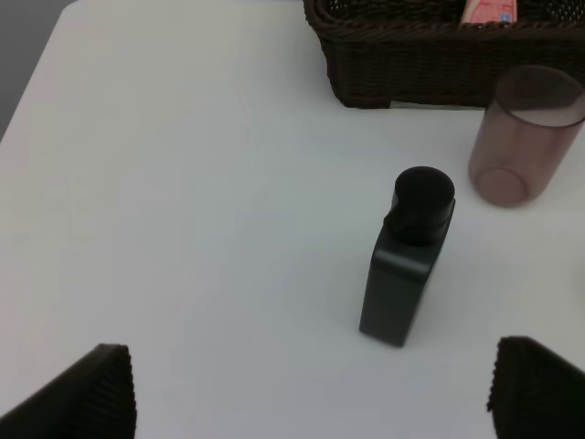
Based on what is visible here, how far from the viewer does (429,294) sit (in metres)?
0.420

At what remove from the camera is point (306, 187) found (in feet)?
1.575

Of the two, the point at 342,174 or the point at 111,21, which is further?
the point at 111,21

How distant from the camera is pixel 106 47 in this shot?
0.590 meters

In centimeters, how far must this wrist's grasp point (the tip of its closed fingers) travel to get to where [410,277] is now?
20.0

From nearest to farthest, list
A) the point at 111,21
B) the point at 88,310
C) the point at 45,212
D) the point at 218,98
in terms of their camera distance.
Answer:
the point at 88,310 < the point at 45,212 < the point at 218,98 < the point at 111,21

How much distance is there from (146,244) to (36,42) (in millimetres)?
423

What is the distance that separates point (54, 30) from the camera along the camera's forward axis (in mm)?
604

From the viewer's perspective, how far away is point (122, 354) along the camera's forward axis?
116 mm

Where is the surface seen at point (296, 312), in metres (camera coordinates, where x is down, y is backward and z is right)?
(0.066, -0.411, 0.000)

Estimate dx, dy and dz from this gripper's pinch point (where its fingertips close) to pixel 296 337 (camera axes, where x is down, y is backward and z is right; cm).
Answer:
(5.2, -27.6, -0.4)

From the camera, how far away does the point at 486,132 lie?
0.427 m

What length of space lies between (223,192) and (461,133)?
227mm

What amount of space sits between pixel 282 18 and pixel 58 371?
429 millimetres

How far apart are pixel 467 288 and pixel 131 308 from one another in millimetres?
253

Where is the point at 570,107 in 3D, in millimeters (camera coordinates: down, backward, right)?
(-83, -402, 197)

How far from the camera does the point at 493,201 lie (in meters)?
0.466

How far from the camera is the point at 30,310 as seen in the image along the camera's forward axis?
1.350 feet

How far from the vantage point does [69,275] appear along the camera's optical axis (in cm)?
42.9

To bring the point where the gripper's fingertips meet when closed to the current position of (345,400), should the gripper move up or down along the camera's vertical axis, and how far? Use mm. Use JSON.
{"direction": "down", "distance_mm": 88}

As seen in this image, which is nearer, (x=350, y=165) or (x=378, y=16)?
(x=350, y=165)

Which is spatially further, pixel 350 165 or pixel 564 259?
pixel 350 165

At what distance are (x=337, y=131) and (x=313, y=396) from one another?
251 mm

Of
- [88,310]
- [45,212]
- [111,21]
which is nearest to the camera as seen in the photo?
[88,310]

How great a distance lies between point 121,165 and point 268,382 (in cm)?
24.0

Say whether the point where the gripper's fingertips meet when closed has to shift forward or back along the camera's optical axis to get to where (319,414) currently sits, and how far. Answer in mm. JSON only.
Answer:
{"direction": "forward", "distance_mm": 245}

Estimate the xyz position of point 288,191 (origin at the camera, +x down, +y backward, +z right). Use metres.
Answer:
(-0.028, -0.477, -0.007)
